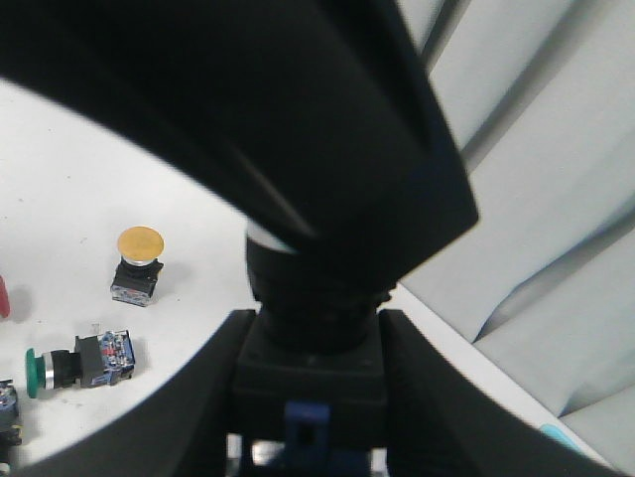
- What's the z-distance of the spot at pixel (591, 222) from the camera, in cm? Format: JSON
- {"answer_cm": 43.6}
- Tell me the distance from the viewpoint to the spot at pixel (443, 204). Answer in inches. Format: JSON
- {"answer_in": 3.1}
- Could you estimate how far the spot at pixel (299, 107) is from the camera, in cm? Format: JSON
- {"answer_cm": 6.3}
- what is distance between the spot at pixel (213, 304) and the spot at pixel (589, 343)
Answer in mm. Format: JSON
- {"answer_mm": 386}
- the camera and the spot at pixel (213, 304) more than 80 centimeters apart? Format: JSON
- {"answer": false}
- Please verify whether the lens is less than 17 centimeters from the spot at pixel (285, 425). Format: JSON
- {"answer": true}
